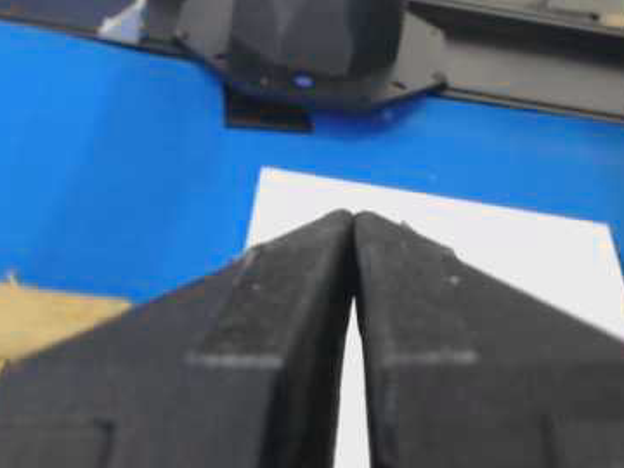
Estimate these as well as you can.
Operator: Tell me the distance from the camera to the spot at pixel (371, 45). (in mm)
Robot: The spot at pixel (371, 45) sits about 738 mm away.
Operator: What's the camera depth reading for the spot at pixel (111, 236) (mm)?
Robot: Somewhere near 596 mm.
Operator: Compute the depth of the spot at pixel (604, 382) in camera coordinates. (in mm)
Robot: Its depth is about 80 mm.
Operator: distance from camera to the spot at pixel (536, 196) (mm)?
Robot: Close to 695 mm.
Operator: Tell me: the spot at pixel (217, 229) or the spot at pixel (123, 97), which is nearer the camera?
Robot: I'd say the spot at pixel (217, 229).
